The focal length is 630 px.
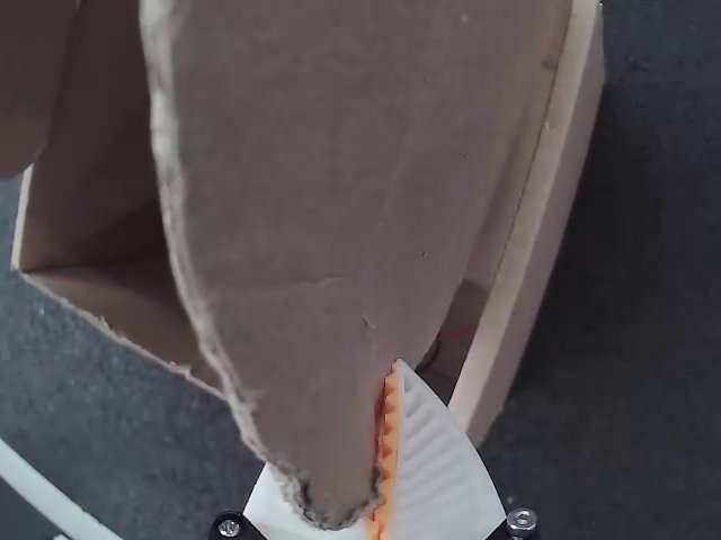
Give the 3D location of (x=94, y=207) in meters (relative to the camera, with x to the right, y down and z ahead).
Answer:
(-0.109, -0.030, 0.224)

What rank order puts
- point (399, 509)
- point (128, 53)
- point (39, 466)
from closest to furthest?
point (399, 509) → point (128, 53) → point (39, 466)

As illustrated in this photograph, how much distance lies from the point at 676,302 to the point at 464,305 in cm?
8.0

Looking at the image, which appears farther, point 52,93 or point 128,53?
point 128,53

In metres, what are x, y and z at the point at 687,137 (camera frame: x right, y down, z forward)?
(0.113, -0.052, 0.187)

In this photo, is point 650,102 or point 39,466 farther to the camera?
point 39,466

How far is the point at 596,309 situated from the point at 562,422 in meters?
0.044

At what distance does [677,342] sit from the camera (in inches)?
7.69

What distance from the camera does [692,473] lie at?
19.5cm

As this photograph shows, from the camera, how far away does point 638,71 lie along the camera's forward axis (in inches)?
7.55

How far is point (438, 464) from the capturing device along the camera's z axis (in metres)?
0.114

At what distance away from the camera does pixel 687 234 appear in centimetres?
19.1

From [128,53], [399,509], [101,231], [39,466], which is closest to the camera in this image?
[399,509]

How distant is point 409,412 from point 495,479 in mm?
125

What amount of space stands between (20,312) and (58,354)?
0.152 ft

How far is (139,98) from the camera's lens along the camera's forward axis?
0.223m

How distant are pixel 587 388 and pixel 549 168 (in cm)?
9.5

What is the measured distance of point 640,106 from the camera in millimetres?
193

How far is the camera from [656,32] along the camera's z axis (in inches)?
7.35

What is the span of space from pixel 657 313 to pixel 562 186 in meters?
0.066

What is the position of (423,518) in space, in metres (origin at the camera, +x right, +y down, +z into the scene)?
(0.010, 0.044, 0.108)

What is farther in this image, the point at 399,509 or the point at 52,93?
the point at 52,93

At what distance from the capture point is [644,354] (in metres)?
0.201
